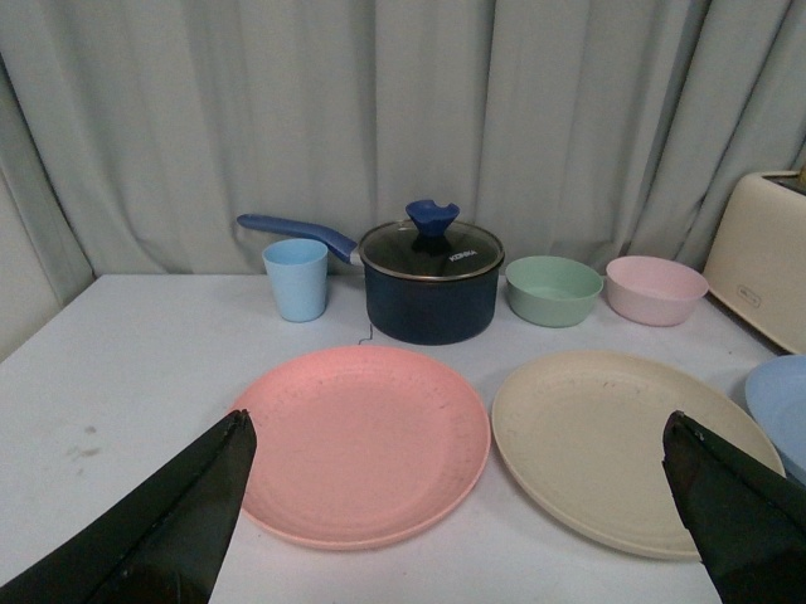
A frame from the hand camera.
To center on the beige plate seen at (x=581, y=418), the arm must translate right.
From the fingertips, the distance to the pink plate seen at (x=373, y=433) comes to 363 millimetres.
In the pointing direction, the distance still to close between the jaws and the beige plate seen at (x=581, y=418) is 273 millimetres.
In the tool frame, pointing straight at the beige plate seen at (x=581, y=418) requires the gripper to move down.
